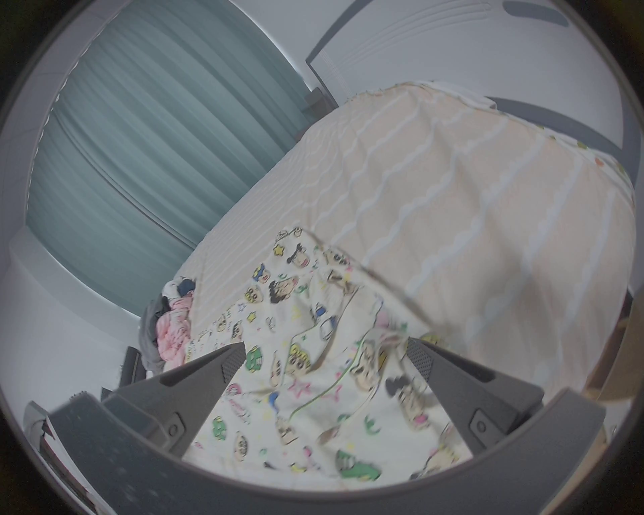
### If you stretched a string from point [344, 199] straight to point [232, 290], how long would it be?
My estimate is 0.371m.

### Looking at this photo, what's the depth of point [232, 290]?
Estimated at 0.439m.

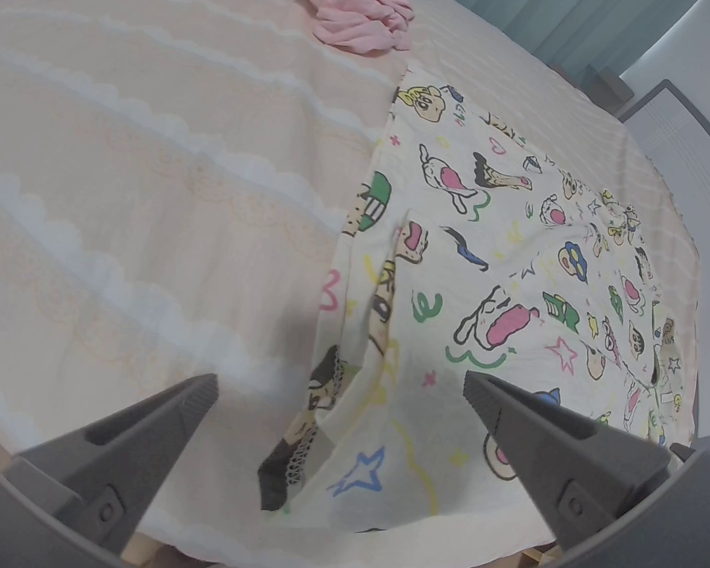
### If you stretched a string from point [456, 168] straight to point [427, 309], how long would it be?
My estimate is 0.112m.

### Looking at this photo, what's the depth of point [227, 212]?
Estimated at 0.105m.

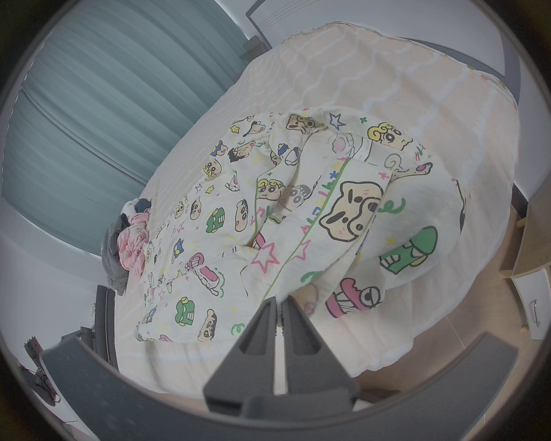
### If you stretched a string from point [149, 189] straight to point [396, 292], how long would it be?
My estimate is 1.331m.

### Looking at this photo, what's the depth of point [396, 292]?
Estimated at 0.089m.

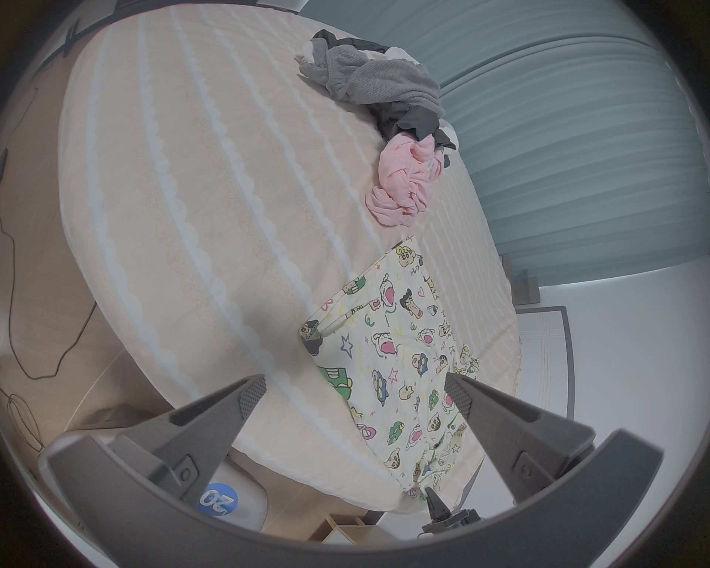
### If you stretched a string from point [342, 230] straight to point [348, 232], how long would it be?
My estimate is 0.010m.

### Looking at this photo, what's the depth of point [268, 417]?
Estimated at 0.168m.

